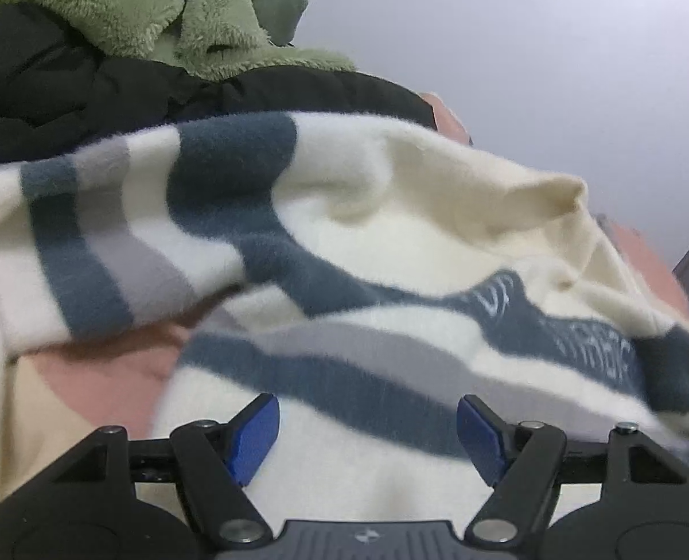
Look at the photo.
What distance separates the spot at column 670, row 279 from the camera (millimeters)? About 688 mm
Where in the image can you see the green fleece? column 101, row 1
